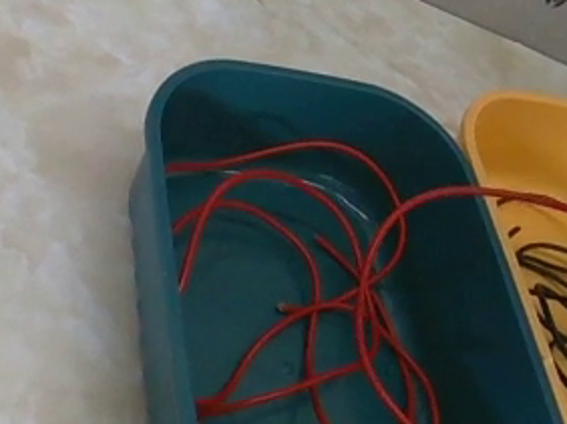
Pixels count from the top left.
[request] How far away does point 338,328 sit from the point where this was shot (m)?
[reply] 0.389 metres
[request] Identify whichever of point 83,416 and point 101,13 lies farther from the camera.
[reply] point 101,13
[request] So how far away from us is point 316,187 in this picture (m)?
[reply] 0.426 metres
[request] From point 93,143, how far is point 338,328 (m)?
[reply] 0.149 metres
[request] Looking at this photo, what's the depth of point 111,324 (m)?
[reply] 0.336 metres
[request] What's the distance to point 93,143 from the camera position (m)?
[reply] 0.383 metres
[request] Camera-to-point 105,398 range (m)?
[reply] 0.317 metres
